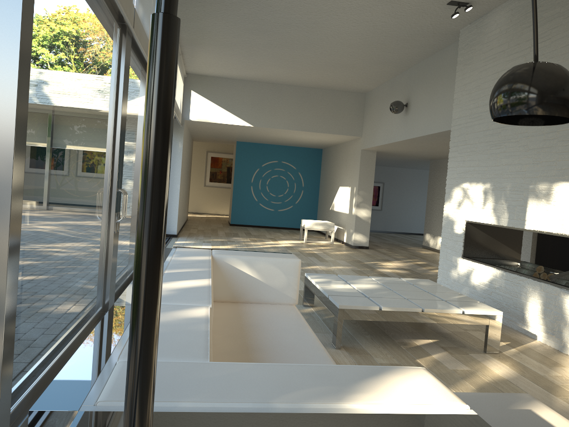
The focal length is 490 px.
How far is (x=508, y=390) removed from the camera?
2.87 metres

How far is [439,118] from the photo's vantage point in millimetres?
6406

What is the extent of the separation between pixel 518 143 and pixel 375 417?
4099 millimetres

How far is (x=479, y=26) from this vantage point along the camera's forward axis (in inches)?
207

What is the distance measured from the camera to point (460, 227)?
211 inches

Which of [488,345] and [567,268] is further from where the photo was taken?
[567,268]

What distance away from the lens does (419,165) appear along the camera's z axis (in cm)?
1309

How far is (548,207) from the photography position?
398 cm

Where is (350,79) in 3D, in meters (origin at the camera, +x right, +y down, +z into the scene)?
(1.15, -2.22, 8.59)

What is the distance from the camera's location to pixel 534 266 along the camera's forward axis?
177 inches

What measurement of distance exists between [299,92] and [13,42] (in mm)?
8120

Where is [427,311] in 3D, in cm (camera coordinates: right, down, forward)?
(101, 73, 346)

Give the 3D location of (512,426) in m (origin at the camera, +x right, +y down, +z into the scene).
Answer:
(0.72, 0.70, 1.56)

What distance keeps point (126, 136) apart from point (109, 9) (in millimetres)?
1138

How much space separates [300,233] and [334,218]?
1.09 meters

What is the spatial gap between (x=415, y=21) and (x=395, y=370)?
5.13 m

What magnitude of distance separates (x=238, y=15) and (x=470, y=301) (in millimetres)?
4076

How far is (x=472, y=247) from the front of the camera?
5285mm

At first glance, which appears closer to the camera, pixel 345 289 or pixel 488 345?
pixel 488 345

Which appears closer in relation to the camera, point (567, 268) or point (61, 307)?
point (61, 307)

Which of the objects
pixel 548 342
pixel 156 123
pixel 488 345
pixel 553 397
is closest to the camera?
pixel 156 123

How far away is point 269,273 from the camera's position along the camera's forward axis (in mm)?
2941

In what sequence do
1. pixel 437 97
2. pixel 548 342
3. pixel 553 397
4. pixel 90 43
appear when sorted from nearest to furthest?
pixel 90 43 < pixel 553 397 < pixel 548 342 < pixel 437 97
